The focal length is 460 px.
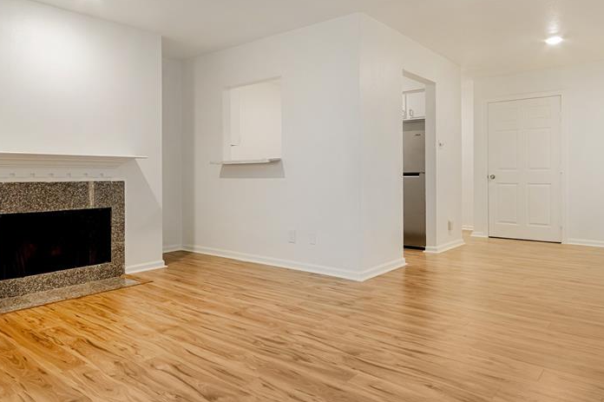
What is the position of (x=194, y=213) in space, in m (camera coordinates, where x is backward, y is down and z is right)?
(-5.84, 0.15, -1.39)

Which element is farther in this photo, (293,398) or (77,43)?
(77,43)

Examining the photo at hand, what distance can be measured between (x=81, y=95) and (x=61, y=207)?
1059 millimetres

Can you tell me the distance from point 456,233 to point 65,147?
5114 mm

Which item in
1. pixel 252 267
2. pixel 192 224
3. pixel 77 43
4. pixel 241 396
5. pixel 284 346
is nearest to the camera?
pixel 241 396

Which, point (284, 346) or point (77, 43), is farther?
point (77, 43)

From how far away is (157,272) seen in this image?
465 cm

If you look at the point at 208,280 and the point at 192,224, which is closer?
the point at 208,280

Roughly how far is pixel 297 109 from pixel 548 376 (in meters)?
3.24

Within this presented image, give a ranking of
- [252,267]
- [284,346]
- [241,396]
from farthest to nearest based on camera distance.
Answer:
1. [252,267]
2. [284,346]
3. [241,396]

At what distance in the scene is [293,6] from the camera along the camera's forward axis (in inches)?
159

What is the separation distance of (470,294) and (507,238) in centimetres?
388

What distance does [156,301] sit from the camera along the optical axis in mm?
3565

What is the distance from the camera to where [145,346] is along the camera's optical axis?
8.62 ft

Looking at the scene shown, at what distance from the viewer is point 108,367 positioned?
7.65 ft

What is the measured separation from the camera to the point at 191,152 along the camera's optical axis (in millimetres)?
5828

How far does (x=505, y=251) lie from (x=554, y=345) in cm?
362

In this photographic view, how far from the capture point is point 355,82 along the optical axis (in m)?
4.31

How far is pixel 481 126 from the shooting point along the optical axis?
7.45 meters

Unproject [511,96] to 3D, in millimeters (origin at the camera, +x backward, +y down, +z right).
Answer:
(-7159, -1609, 3184)

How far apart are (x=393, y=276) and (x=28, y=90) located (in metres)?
3.74

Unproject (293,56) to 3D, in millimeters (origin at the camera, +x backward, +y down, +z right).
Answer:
(-4771, -1538, -93)

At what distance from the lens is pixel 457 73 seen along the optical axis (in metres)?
6.49
